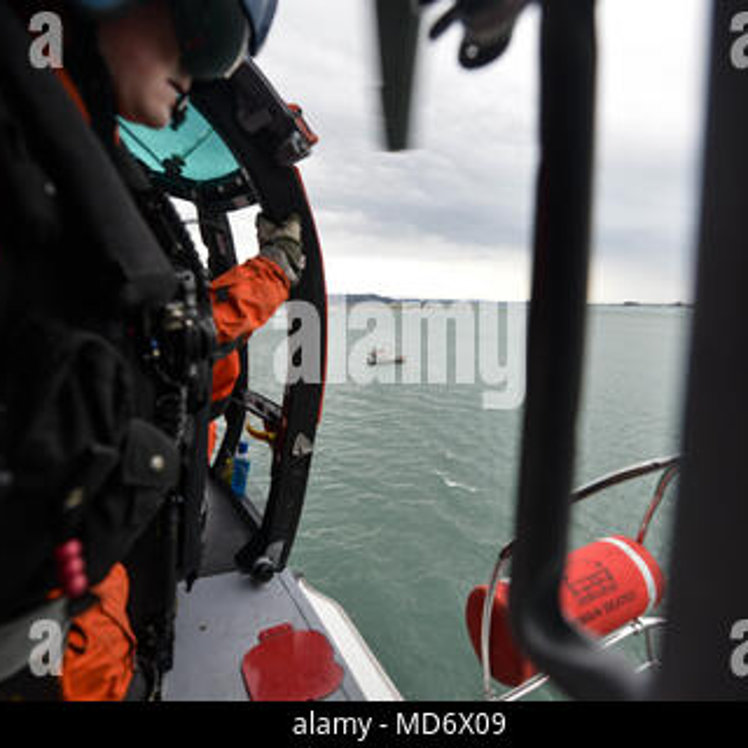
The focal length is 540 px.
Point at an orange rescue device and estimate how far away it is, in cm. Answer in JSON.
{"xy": [583, 594], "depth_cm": 173.1}
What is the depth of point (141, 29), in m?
1.420
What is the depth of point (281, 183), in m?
2.096
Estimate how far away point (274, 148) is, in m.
2.033
